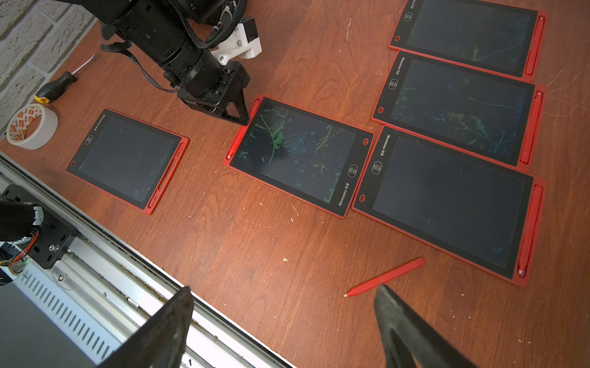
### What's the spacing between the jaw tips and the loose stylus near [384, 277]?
236mm

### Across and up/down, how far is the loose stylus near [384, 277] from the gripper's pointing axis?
right 129mm and down 144mm

